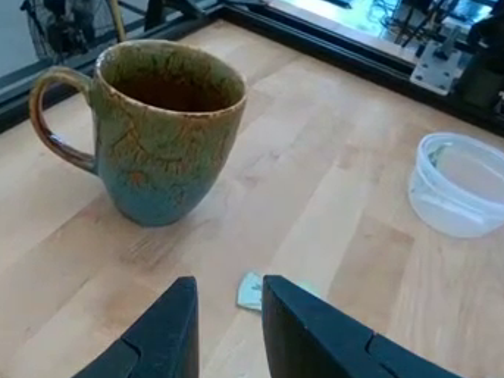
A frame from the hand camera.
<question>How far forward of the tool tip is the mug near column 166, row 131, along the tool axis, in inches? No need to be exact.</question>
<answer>Moving straight along its axis, the tool tip reaches the level of the mug near column 166, row 131 after 8 in.</answer>
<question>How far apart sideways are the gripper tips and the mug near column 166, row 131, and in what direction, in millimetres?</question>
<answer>For the fingers to line up with the mug near column 166, row 131, the hand should shift 21 mm to the left.</answer>
